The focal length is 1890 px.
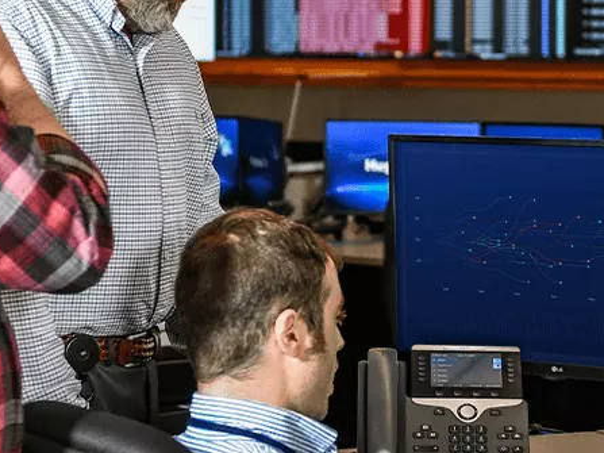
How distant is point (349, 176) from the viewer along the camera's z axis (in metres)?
5.59

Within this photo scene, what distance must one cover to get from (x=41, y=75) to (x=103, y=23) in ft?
0.45

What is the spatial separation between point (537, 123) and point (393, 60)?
47.9 inches

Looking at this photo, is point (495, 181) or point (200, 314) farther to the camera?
point (495, 181)

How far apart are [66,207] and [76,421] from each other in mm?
229

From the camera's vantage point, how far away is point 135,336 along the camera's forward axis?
2535mm

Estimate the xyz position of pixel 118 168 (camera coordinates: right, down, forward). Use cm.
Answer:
(-24, -8, 249)

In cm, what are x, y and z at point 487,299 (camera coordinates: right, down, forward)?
(25, 10, 256)

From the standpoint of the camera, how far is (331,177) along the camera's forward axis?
5631 mm

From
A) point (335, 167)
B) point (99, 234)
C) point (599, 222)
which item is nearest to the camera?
point (99, 234)

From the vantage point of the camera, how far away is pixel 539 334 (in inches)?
99.9

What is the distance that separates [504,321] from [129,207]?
0.52 meters

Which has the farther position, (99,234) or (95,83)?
(95,83)

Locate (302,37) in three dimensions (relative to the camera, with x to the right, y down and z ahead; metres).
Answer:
(0.00, -0.63, 6.38)

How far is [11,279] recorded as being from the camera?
5.27ft

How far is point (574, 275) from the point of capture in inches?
98.2

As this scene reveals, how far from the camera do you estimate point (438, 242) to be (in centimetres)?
258

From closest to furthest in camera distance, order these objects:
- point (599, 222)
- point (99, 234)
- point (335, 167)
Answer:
point (99, 234)
point (599, 222)
point (335, 167)

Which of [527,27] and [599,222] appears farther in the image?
[527,27]

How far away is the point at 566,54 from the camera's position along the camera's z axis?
5.95m

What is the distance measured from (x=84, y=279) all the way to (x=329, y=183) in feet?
13.1

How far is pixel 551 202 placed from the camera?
2490 mm

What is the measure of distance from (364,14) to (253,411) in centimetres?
463
